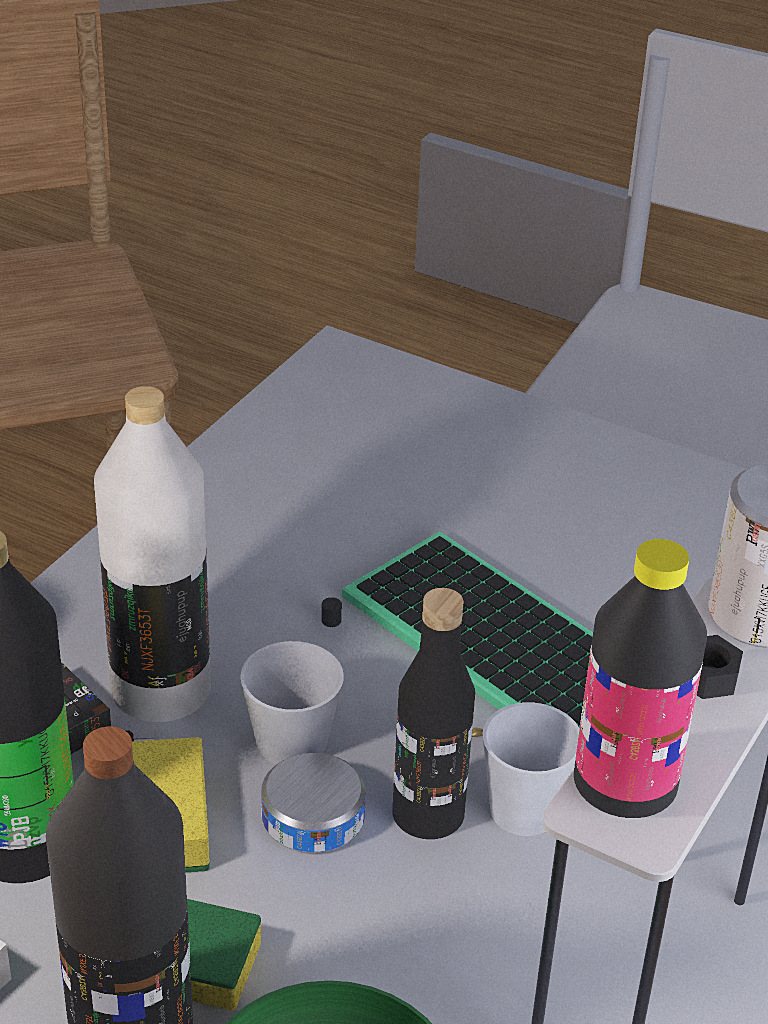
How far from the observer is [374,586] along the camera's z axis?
1.711 m

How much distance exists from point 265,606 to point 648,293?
1.154 meters

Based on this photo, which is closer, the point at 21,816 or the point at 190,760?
the point at 21,816

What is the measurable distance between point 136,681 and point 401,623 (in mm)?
259

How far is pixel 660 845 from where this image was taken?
3.661ft

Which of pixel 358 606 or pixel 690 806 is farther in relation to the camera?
pixel 358 606

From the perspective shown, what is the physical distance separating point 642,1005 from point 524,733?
1.107 feet

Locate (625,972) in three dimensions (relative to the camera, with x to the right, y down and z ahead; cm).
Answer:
(18.4, 35.0, 139.1)

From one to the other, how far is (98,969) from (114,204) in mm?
2751

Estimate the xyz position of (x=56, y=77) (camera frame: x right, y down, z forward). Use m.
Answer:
(-0.457, -0.606, 2.549)

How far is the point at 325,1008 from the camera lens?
1308mm

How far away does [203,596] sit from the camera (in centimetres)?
153.6

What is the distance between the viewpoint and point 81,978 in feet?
3.986

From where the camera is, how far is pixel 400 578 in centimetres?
172.1

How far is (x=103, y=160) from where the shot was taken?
2639mm

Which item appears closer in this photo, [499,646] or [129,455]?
[129,455]

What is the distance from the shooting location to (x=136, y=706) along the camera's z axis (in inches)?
62.12
